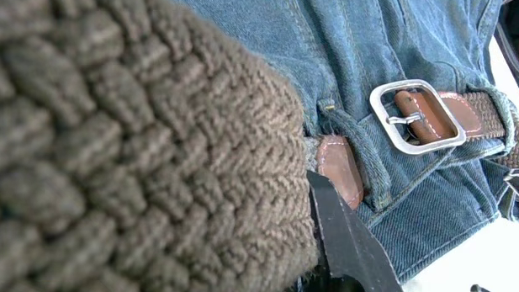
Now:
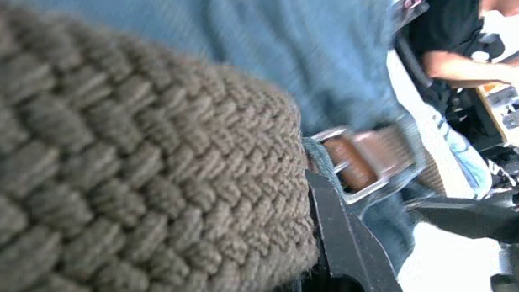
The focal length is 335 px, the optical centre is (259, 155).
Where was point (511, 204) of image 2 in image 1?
out of view
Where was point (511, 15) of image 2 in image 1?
out of view
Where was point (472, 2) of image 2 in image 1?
out of view
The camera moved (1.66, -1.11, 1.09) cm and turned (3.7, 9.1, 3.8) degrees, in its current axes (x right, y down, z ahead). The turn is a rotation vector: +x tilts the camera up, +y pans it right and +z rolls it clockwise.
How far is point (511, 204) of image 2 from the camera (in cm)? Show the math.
Match in image 1: out of view, so can't triangulate
Depth ~ 17.7 cm
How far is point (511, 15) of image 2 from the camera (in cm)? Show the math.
Match in image 1: out of view, so can't triangulate
Depth ~ 118.3 cm
